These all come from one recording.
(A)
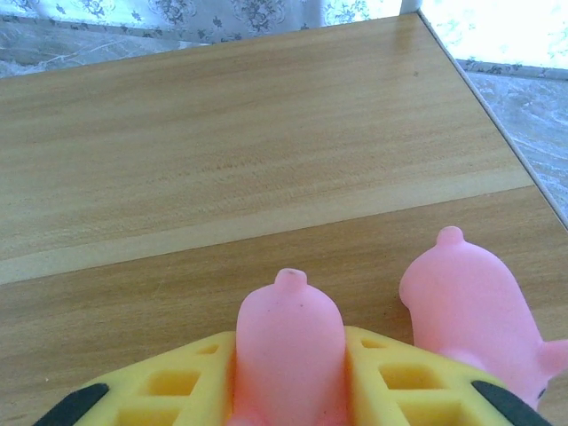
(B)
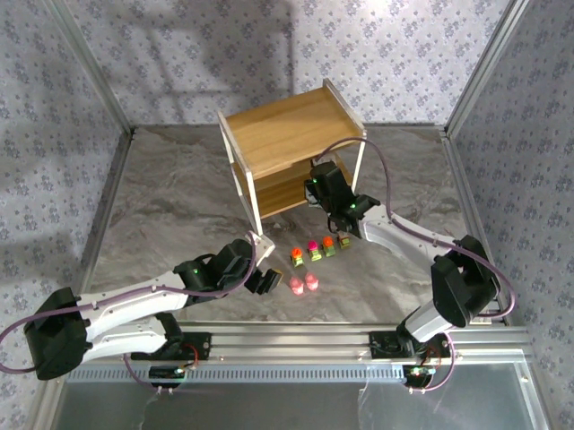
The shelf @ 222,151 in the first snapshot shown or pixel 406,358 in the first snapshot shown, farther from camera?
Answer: the shelf @ 222,151 in the first snapshot shown
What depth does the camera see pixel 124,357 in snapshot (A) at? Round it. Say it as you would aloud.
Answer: ten centimetres
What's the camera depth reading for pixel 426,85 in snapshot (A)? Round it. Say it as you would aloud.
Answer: sixteen centimetres
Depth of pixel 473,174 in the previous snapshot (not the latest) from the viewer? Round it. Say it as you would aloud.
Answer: thirteen centimetres
